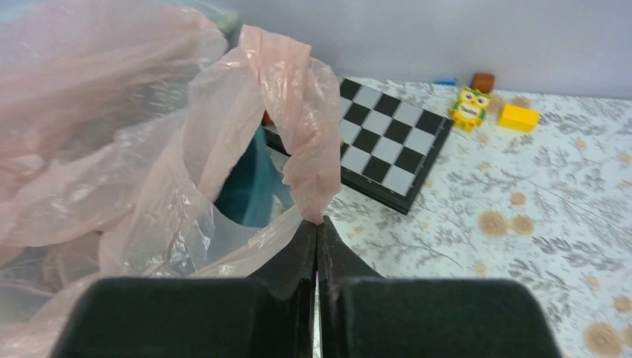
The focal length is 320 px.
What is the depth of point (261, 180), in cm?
24.7
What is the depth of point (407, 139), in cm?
48.9
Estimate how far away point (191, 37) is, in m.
0.243
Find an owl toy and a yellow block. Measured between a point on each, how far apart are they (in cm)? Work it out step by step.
Owl toy: pixel (469, 107), depth: about 51.3 cm
Yellow block: pixel (519, 117), depth: about 48.9 cm
Difference across the image: about 6.9 cm
Depth difference = 51.3 - 48.9 = 2.4 cm
Total distance = sqrt(difference across the image^2 + depth difference^2) = sqrt(6.9^2 + 2.4^2) = 7.3 cm
